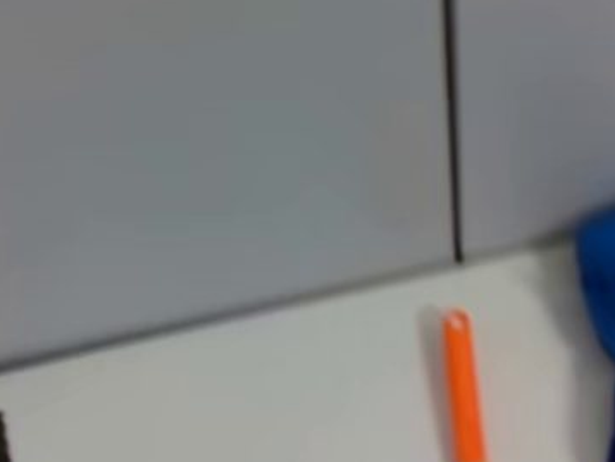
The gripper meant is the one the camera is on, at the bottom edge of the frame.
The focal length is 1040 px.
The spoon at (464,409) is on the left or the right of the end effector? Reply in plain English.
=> I'm going with right.
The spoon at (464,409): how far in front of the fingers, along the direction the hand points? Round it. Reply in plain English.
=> It's 0.32 meters.
